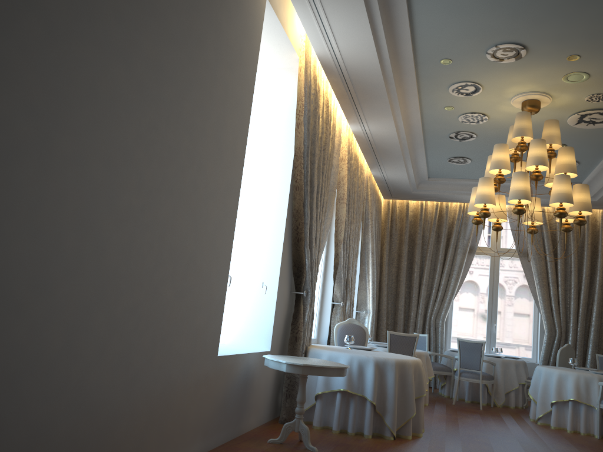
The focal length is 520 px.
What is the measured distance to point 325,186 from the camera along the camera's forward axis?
684 centimetres

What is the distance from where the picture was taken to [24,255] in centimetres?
231

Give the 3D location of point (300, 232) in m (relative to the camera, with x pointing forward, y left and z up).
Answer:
(6.03, 0.01, -0.08)

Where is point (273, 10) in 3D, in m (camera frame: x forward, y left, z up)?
(5.09, 0.27, 2.10)

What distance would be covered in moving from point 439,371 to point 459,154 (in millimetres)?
3977

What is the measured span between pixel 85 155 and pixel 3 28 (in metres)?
0.69

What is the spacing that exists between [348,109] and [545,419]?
213 inches

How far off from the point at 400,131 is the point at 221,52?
4.49 metres

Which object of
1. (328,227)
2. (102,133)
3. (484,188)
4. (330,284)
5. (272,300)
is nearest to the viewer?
(102,133)

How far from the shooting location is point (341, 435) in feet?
17.9

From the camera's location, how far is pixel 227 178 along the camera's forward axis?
429 cm

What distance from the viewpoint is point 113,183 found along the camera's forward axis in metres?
2.88

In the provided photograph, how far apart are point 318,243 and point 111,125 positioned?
3.97m

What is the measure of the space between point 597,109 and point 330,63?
3.76 metres

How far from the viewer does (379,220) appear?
452 inches

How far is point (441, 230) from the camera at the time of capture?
11.7 meters

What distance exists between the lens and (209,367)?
419 centimetres

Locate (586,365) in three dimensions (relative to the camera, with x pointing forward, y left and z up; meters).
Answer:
(10.33, -5.64, -2.77)

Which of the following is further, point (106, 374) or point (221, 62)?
point (221, 62)

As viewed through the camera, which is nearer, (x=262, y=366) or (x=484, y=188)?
(x=262, y=366)

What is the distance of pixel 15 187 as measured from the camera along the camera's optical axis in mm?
2238

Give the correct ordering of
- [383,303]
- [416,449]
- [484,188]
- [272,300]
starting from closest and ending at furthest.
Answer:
[416,449] < [272,300] < [484,188] < [383,303]

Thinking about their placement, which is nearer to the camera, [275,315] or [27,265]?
[27,265]
